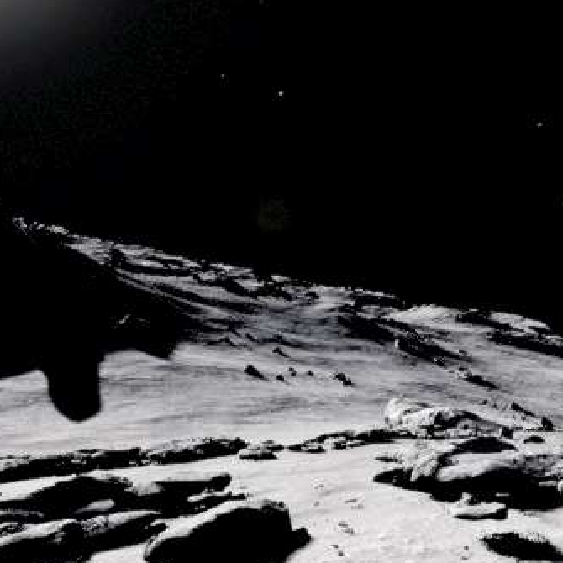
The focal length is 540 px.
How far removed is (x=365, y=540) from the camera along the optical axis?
4383 mm

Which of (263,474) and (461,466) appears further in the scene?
(263,474)

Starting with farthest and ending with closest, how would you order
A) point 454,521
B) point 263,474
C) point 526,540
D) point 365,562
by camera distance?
1. point 263,474
2. point 454,521
3. point 526,540
4. point 365,562

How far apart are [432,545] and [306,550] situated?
1.05 metres

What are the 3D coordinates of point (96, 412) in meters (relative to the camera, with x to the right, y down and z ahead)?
(-14.07, 10.75, 44.45)

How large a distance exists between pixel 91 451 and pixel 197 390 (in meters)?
38.2

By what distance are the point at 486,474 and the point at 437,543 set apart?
197 cm

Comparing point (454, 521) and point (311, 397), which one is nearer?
point (454, 521)

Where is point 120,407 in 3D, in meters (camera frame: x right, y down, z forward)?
(-12.83, 10.84, 46.31)

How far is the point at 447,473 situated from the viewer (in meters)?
6.13

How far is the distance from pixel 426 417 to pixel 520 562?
27.0 metres

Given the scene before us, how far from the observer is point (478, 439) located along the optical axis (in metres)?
9.43

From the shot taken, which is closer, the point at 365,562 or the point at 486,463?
the point at 365,562

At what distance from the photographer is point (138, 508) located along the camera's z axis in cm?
770

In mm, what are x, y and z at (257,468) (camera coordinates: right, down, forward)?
(-411, 3932, 11016)

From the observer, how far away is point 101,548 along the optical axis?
5702 millimetres

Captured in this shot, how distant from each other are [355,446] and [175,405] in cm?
3459

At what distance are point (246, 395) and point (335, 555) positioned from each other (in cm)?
5076

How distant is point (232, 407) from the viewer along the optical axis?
4830 centimetres

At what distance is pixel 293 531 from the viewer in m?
5.17

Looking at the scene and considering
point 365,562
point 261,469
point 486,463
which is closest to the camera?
point 365,562

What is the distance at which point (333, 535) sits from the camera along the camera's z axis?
4750mm

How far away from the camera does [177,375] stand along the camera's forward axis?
2374 inches
